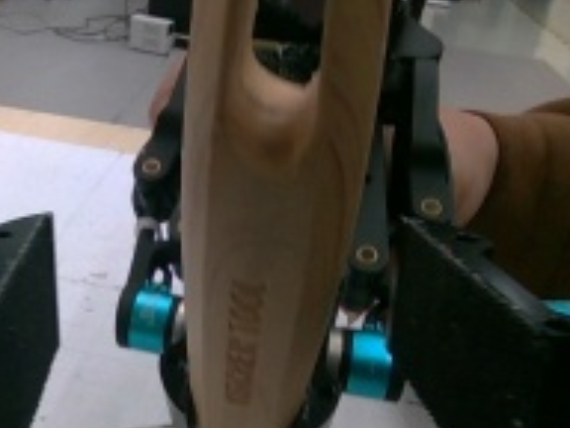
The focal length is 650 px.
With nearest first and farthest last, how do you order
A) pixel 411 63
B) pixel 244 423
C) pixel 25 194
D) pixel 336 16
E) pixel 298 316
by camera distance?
pixel 336 16
pixel 298 316
pixel 244 423
pixel 411 63
pixel 25 194

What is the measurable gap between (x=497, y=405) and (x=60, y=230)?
390mm

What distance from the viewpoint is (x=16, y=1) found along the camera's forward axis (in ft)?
12.122

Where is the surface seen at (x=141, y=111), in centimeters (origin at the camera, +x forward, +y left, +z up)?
(244.8, 55.9, 39.7)

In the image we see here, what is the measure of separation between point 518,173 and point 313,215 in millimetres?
199

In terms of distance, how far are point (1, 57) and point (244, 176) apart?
3.005m

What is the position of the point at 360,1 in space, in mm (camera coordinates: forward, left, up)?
(84, -9, 26)

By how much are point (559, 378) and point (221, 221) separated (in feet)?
0.158

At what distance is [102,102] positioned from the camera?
2468 mm

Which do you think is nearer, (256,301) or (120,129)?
(256,301)

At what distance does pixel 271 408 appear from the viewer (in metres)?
0.123

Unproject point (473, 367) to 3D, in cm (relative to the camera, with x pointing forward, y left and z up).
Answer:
(8.8, -2.4, -2.0)

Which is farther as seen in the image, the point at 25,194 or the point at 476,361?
the point at 25,194

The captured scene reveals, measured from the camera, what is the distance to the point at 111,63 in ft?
9.543

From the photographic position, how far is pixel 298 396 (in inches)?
4.94

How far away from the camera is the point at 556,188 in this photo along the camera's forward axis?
278 millimetres

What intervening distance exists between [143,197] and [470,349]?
4.46 inches

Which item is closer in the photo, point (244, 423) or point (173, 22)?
point (244, 423)

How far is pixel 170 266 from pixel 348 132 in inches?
3.69

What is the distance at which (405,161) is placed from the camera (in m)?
0.190

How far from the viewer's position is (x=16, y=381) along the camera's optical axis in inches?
3.11

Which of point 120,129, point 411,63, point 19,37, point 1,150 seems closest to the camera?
point 411,63

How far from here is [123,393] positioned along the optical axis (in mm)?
310
